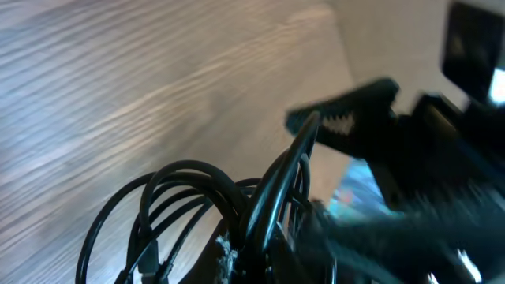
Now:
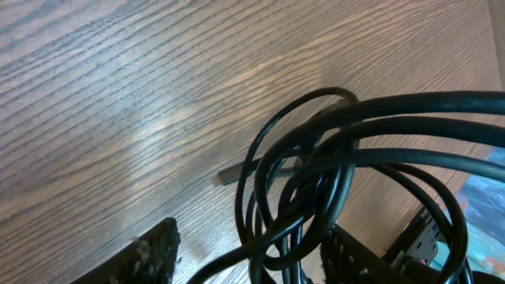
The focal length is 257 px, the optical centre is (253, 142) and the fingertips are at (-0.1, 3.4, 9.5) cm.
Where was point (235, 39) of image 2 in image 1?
[118, 73]
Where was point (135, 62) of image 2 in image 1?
out of view
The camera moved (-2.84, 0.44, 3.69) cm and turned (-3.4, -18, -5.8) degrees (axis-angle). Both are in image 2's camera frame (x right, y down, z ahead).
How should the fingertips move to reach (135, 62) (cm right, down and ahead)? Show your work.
Same point in image 1: out of view, so can't triangulate
Estimated depth ~ 23.2 cm
Right of the camera = (x - centre x) * depth / focal length = (135 - 253) * 23.2 / 257 = -10.7 cm
Down from the camera = (y - centre y) * depth / focal length = (62 - 142) * 23.2 / 257 = -7.2 cm
From the fingertips = (right, down, depth) - fingertips = (-10.7, -7.2, 23.2) - (-0.1, 3.4, 9.5) = (-10.6, -10.6, 13.7) cm
Between the fingers? no
